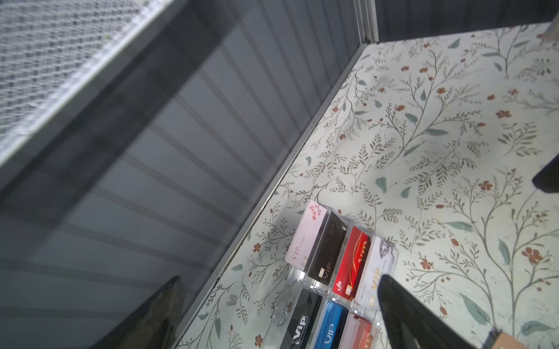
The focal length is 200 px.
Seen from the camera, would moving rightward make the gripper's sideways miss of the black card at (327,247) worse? No.
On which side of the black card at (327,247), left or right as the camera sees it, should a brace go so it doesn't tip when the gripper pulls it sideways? Left.
